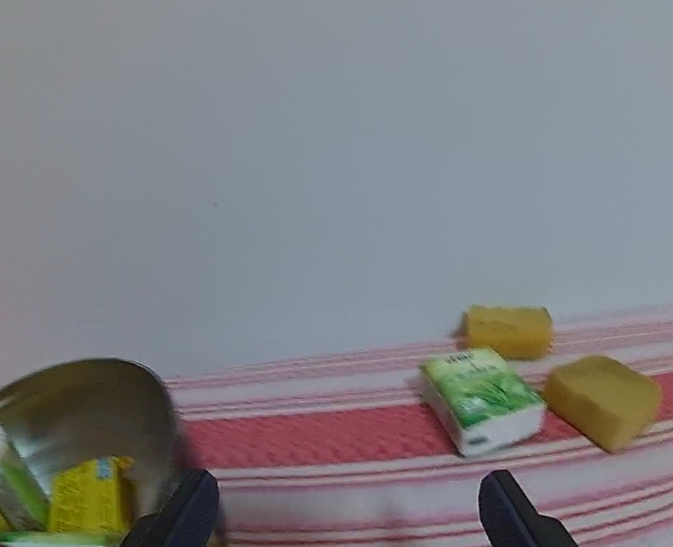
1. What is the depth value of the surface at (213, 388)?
0.314 m.
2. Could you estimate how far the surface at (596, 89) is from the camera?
0.276 m.
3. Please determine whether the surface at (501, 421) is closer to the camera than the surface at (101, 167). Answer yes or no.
Yes.
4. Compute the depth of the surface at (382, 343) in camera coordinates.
0.347 m.
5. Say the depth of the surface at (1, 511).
0.154 m.
